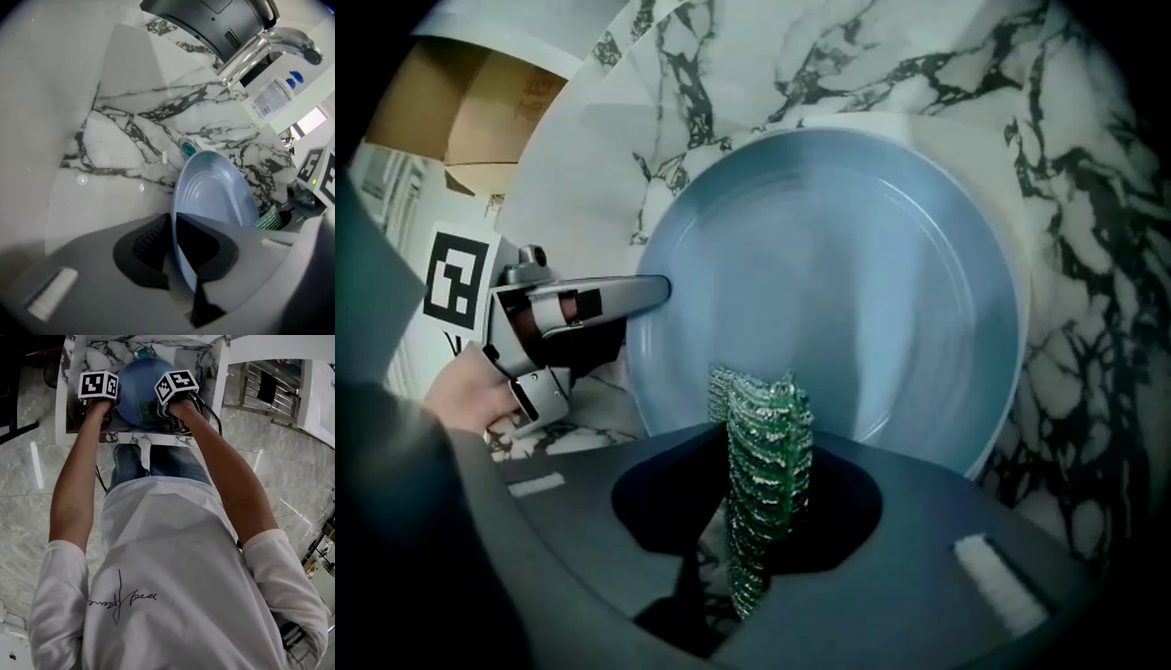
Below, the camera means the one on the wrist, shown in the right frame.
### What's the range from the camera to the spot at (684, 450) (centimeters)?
6.7 cm

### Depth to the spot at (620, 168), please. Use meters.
0.188 m

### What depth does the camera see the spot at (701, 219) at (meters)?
0.149 m

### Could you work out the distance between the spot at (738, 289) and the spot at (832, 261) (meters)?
0.067 m

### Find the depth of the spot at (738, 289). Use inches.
5.5 in

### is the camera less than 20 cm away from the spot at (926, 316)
yep

